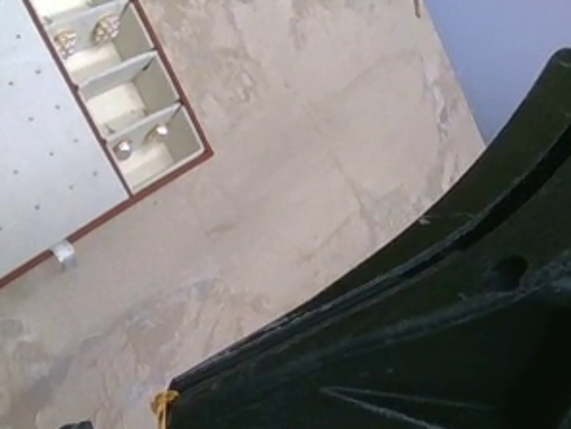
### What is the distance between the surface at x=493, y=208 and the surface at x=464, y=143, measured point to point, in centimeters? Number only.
49.9

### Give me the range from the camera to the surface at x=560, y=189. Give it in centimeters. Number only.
15.1

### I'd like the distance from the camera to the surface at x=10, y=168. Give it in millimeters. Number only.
267

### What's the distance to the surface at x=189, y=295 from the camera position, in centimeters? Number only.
35.4

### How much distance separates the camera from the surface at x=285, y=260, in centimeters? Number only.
42.0

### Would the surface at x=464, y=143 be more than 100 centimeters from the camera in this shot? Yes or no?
No.

